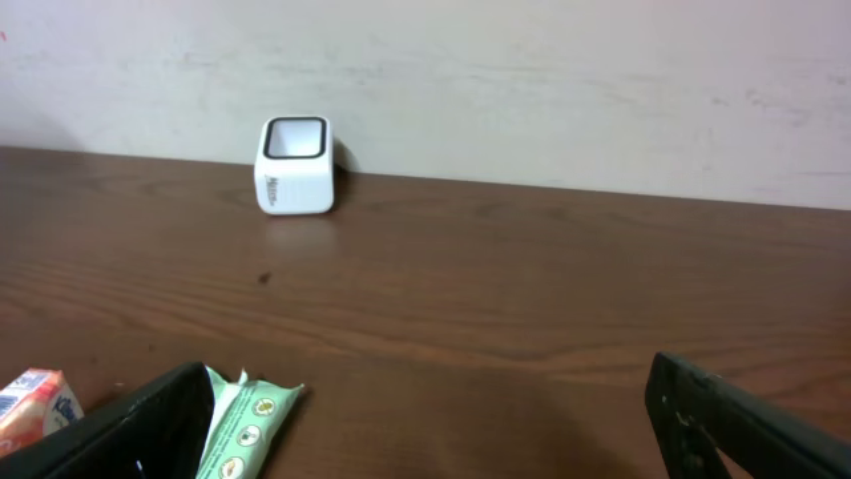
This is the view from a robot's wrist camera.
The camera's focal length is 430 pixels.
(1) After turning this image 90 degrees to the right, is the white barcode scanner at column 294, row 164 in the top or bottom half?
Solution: top
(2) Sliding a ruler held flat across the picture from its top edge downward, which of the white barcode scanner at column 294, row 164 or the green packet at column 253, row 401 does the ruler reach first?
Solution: the white barcode scanner
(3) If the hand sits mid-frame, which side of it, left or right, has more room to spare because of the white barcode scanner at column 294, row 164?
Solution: right
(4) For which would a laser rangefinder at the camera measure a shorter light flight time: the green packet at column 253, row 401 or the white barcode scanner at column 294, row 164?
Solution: the green packet
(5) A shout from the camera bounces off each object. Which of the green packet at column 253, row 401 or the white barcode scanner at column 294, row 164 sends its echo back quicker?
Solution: the green packet
